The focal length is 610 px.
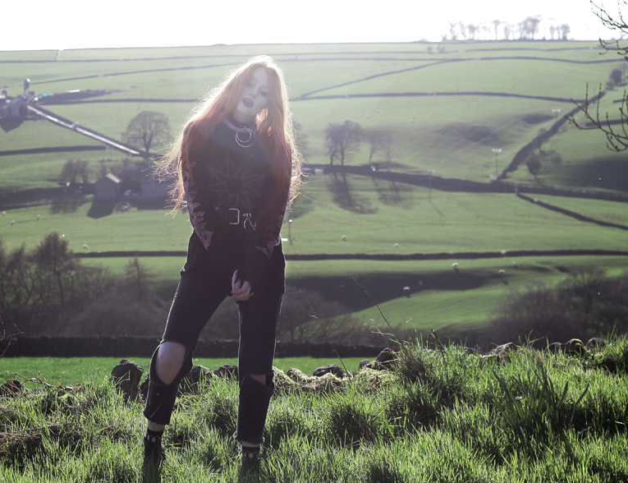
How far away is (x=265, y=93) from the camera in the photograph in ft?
13.2

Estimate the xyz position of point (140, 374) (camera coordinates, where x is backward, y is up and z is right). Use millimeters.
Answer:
(-5390, -1179, -1545)

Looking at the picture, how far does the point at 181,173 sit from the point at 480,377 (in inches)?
103

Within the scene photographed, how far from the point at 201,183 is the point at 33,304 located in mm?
42041

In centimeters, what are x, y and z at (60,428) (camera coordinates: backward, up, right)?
(-387, -120, -163)

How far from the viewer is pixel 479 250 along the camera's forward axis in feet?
182

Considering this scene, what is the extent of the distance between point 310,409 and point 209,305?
49.3 inches

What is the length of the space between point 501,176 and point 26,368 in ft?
225

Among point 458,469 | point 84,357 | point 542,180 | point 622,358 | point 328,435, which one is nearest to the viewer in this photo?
point 458,469

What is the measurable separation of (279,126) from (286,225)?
61764 mm

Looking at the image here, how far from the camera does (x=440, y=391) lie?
14.7ft

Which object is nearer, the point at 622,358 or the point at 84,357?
the point at 622,358

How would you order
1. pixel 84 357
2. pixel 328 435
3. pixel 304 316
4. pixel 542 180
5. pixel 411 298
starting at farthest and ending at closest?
pixel 542 180 → pixel 411 298 → pixel 304 316 → pixel 84 357 → pixel 328 435

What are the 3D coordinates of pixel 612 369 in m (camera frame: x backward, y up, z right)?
(-5.30, -1.08, 2.54)

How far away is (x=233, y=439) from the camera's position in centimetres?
396

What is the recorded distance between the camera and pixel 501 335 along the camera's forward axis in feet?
122

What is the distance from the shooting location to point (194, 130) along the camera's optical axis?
3.83 metres

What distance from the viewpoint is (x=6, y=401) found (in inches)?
170

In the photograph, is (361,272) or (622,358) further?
(361,272)

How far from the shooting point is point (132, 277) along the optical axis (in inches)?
1787

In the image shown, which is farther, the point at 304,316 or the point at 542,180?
the point at 542,180

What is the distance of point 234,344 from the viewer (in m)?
22.8

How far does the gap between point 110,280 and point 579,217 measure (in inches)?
1877
